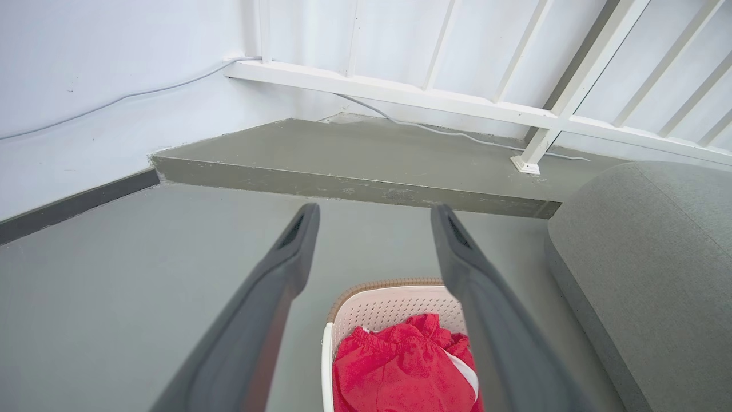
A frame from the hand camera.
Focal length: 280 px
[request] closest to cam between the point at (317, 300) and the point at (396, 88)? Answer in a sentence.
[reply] The point at (317, 300) is the nearer one.
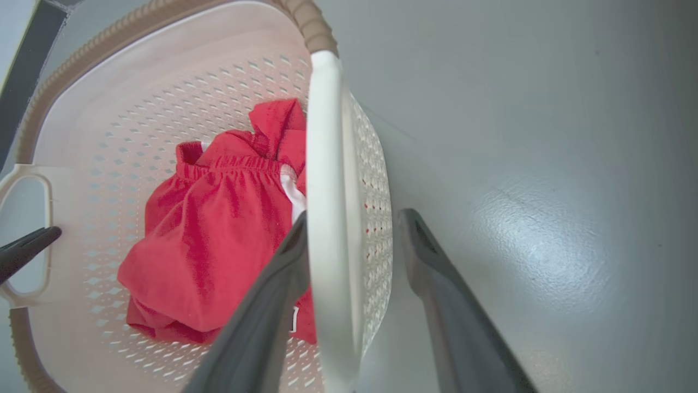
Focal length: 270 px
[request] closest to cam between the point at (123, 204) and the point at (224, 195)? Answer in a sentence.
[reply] The point at (224, 195) is the nearer one.
